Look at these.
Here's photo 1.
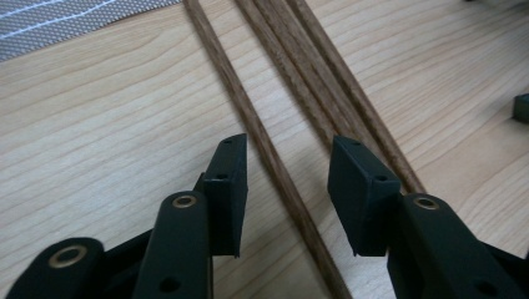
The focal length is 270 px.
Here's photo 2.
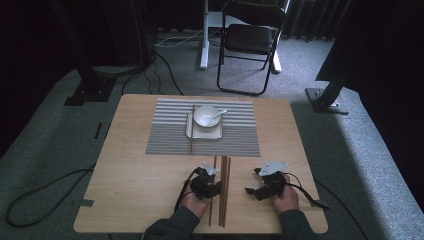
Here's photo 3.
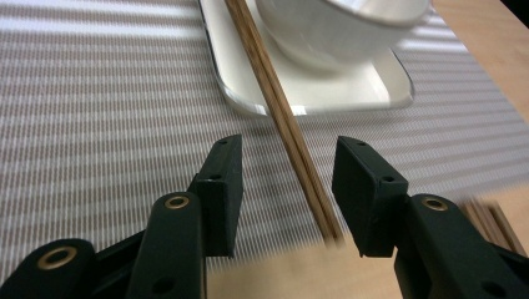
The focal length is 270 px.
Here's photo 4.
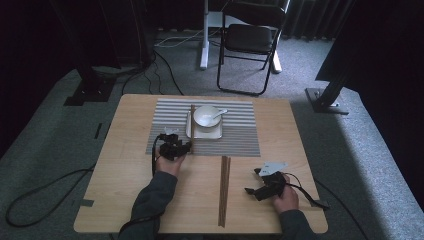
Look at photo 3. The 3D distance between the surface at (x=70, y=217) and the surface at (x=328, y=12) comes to 15.6 centimeters.
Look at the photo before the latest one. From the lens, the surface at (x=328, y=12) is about 13.8 centimeters away.
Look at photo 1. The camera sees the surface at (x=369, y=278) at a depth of 9.9 centimeters.
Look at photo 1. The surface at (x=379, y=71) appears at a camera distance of 13.6 centimeters.
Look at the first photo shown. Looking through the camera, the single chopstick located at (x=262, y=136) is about 11.8 centimeters away.
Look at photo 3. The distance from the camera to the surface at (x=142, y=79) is 16.2 centimeters.
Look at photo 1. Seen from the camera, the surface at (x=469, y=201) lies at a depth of 11.4 centimeters.
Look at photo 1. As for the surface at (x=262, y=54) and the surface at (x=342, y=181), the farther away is the surface at (x=262, y=54).
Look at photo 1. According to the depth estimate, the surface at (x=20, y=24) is 12.8 centimeters from the camera.
